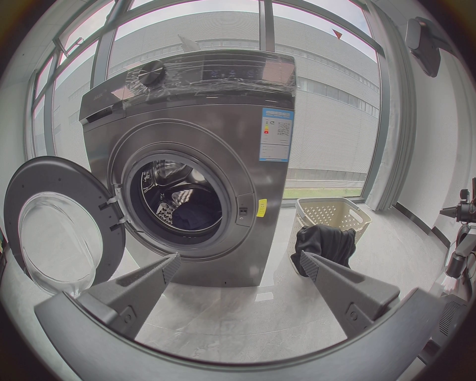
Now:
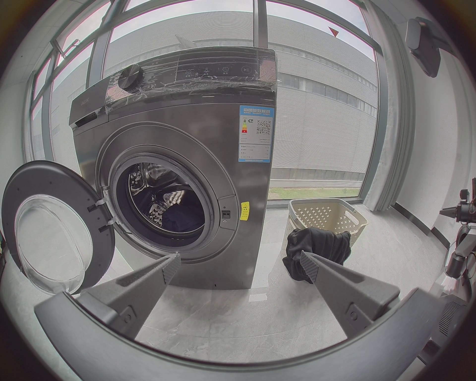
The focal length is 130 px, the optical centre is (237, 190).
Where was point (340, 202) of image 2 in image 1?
[344, 201]
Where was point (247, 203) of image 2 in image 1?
[264, 200]
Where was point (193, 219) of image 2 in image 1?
[204, 217]
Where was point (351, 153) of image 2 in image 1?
[353, 154]
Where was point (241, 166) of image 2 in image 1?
[261, 165]
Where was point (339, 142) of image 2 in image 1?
[342, 143]
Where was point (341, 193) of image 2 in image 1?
[342, 193]
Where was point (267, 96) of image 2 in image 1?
[286, 99]
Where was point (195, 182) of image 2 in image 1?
[215, 180]
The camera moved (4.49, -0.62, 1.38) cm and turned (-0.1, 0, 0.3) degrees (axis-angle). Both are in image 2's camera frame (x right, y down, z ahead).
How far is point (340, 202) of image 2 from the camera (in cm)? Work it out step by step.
Same point in image 1: (344, 201)
Lens distortion: too large to triangulate
Depth ≈ 63.8 cm
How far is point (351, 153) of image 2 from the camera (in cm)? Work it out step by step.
Same point in image 1: (353, 154)
Lens distortion: too large to triangulate
Depth ≈ 109.4 cm
